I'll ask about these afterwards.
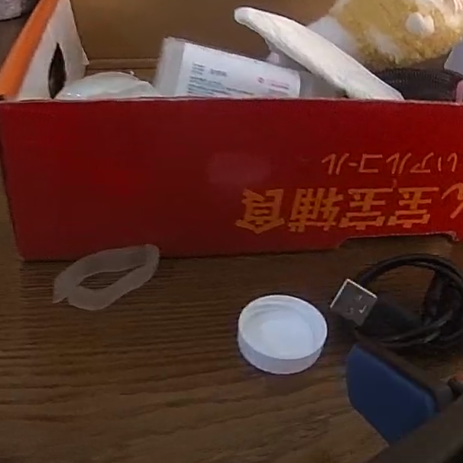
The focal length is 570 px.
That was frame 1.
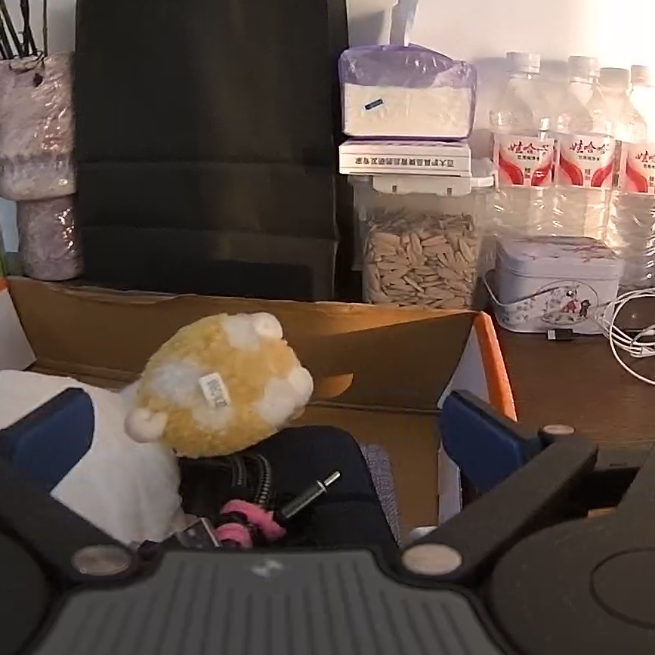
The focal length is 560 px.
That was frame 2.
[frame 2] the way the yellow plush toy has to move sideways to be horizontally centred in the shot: right.
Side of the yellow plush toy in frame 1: right.
